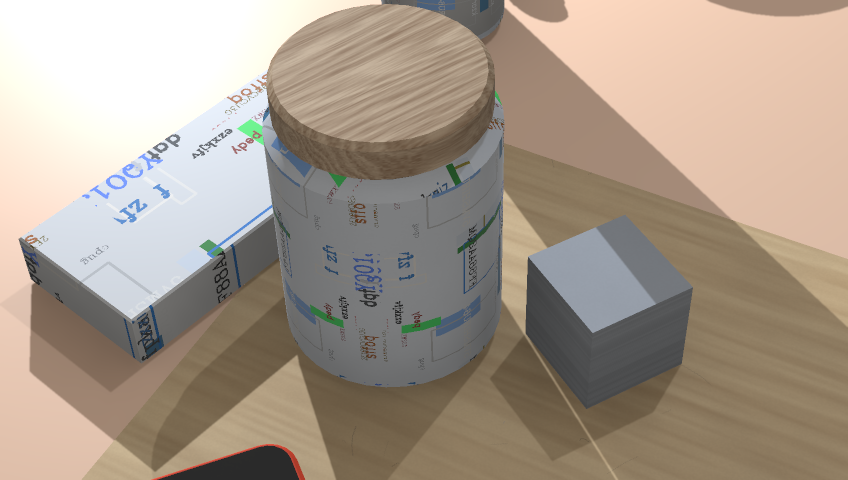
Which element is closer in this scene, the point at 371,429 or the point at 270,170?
the point at 270,170

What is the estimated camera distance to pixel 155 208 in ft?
1.810

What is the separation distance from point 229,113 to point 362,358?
0.133m

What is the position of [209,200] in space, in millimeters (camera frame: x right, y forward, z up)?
(-78, 554, 14)

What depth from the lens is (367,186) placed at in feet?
1.480

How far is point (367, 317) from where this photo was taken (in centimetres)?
48.8

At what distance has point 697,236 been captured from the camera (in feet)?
1.859

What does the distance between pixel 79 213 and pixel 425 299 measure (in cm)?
14.5

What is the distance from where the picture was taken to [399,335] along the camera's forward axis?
494 mm

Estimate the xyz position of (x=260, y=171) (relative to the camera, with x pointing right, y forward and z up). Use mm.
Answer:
(-61, 564, 25)

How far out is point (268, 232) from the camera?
0.551 m

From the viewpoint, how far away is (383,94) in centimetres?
45.5

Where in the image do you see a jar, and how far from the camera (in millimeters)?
[387, 192], 451 millimeters

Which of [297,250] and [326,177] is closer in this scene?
[326,177]

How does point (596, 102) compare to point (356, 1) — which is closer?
point (596, 102)

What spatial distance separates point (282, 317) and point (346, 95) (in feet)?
0.384

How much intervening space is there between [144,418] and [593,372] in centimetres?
15.2

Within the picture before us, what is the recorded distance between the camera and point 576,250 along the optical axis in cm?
50.9

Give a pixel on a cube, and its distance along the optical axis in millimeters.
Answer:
[606,310], 490 millimeters
